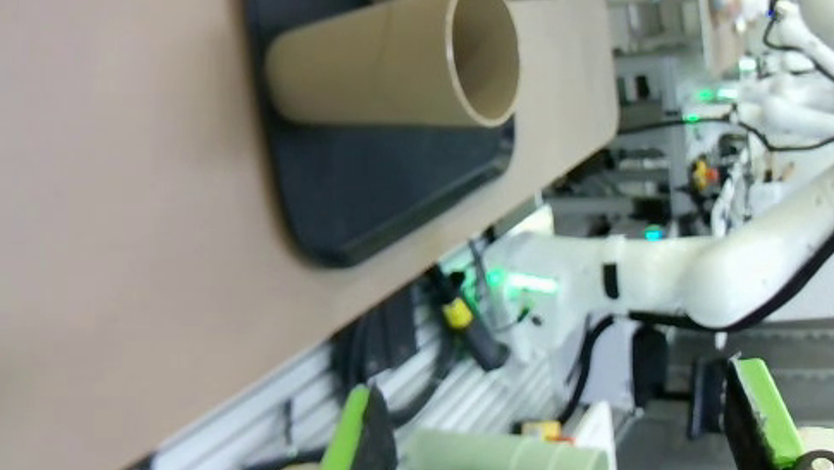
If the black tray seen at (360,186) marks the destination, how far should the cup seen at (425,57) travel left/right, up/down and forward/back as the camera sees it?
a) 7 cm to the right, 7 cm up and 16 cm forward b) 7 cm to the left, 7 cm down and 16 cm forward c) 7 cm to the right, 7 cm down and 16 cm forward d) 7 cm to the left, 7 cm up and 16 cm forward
b) 7 cm to the left, 7 cm down and 16 cm forward
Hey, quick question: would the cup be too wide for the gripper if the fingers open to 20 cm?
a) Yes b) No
b) No
